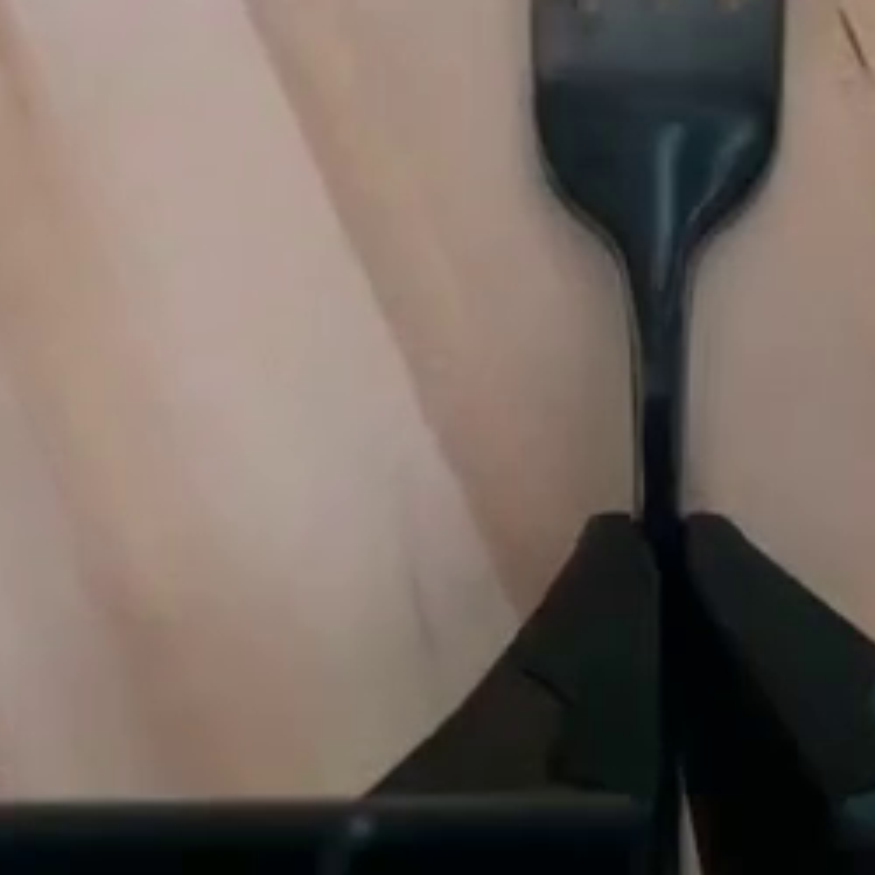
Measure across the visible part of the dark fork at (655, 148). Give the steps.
Actual span ≈ 2.1 cm
Opposite edges: (544, 148), (771, 148)
Span in pixels = 771 - 544 = 227 px
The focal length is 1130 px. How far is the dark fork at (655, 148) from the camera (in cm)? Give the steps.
Depth = focal length * actual span / span in pixels = 1130 * 2.1 / 227 = 10.5 cm
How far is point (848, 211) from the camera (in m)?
0.111
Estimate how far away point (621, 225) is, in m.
0.104
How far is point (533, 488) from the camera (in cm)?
11.0
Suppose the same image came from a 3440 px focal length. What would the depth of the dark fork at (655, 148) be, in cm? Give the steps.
Depth = focal length * actual span / span in pixels = 3440 * 2.1 / 227 = 31.8 cm
